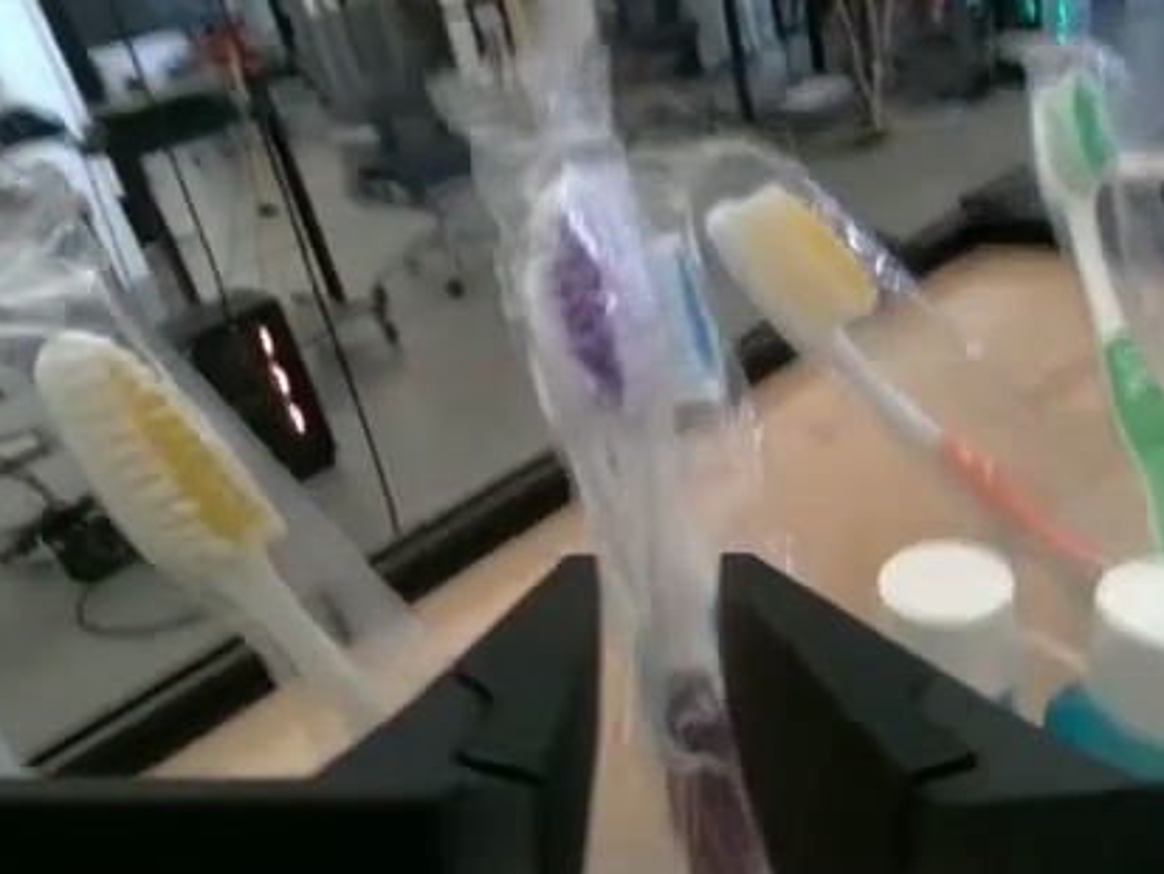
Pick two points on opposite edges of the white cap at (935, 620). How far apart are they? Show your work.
True size ≈ 2.0 cm
Edge pixels: (889, 620), (1013, 620)
Size in the image = 1013 - 889 = 124 px
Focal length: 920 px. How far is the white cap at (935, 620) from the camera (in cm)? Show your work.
Depth = focal length × true size / size in the image = 920 × 2.0 / 124 = 14.8 cm
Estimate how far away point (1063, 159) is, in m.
0.209
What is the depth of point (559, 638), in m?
0.081
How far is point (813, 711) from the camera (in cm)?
7.3
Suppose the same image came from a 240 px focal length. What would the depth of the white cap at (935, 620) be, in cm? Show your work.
Depth = focal length × true size / size in the image = 240 × 2.0 / 124 = 3.9 cm
